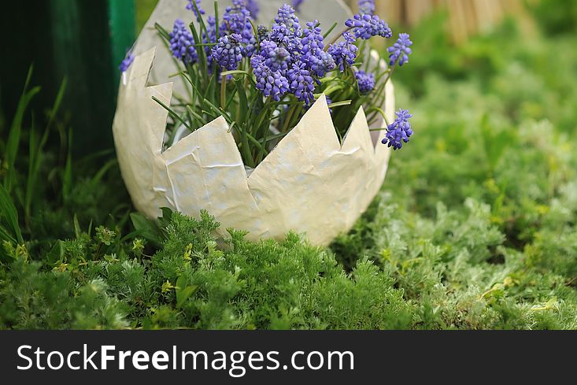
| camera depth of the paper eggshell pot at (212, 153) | 78 centimeters |
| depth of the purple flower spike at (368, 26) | 83 centimeters |
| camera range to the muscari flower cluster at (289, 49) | 79 centimeters |
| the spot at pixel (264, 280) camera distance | 79 centimeters |
